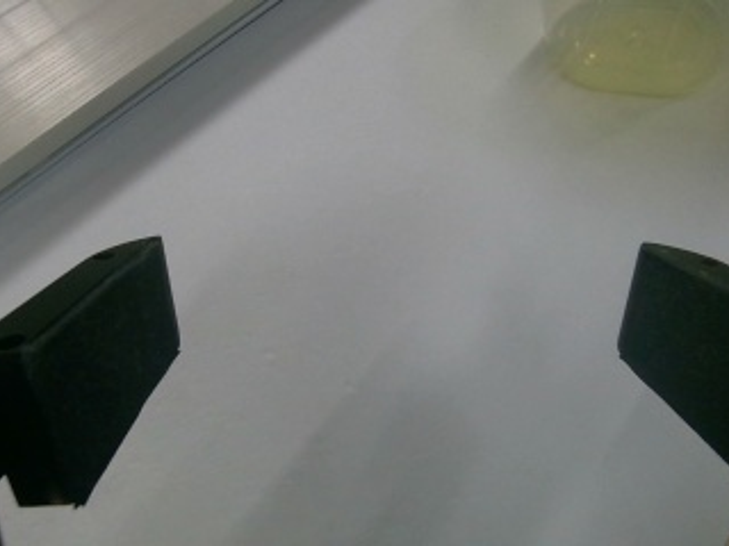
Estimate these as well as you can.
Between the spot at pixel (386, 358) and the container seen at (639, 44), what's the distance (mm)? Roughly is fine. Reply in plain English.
Looks like 173 millimetres.

